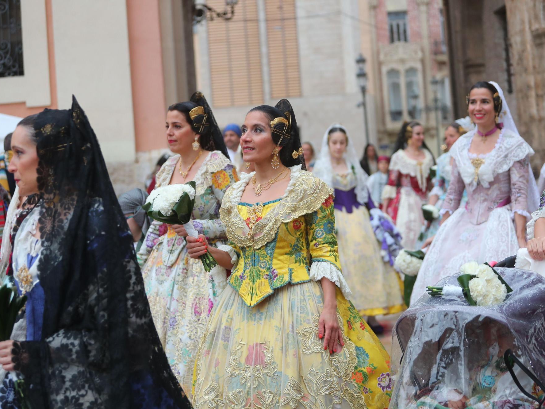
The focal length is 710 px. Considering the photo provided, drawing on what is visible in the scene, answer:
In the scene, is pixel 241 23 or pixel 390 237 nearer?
pixel 390 237

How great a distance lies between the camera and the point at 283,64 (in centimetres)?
2750

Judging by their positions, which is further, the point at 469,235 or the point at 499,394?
the point at 469,235

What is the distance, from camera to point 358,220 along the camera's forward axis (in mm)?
7994

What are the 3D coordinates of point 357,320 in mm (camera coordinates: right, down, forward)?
(464, 629, 3862)

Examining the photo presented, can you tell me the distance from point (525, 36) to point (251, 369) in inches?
371

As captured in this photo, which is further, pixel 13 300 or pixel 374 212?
pixel 374 212

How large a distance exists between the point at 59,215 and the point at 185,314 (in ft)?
7.70

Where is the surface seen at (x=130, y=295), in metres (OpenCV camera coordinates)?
(-0.53, 0.34, 2.69)

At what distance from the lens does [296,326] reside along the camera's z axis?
12.0 feet

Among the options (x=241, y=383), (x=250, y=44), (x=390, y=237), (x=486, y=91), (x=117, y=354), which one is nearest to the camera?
(x=117, y=354)

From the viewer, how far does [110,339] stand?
8.56 feet

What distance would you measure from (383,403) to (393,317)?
545 cm

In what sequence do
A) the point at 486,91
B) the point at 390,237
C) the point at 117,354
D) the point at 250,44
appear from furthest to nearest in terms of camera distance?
1. the point at 250,44
2. the point at 390,237
3. the point at 486,91
4. the point at 117,354

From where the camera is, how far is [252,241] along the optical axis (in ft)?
12.7

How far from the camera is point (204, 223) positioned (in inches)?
192

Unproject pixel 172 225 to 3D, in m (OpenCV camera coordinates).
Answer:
(-0.61, 0.13, 4.34)

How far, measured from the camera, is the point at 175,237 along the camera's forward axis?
5.16 m

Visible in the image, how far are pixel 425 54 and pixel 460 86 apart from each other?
89.2 feet

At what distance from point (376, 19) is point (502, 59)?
2859 cm

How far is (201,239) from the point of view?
13.3ft

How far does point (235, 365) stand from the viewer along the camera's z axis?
366 cm

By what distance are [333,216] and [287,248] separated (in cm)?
32
